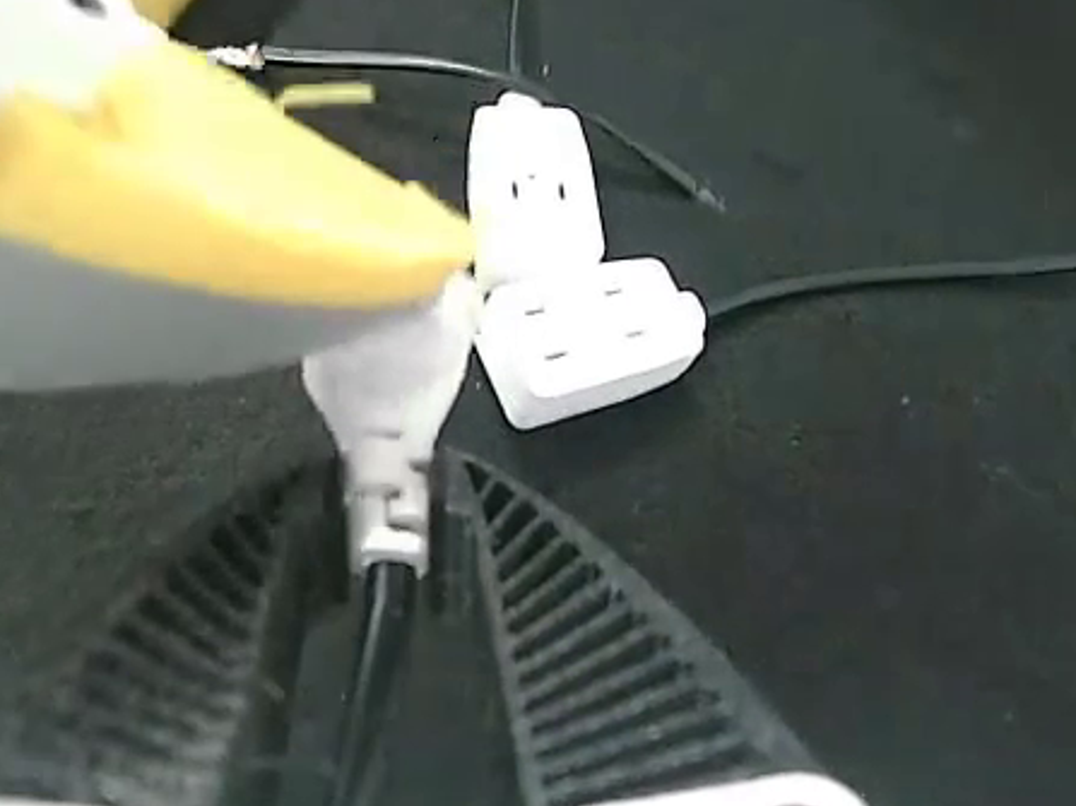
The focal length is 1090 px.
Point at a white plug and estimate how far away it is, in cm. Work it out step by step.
Location: (586, 340)
Edges: (485, 367), (699, 302)
Apparent size = sqrt((699 - 485)^2 + (367 - 302)^2) = 224 px
True size ≈ 5.4 cm
Distance = focal length * true size / apparent size = 1090 * 5.4 / 224 = 26.3 cm
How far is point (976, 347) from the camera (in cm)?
29.1
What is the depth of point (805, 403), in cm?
27.6
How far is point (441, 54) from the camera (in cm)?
31.7
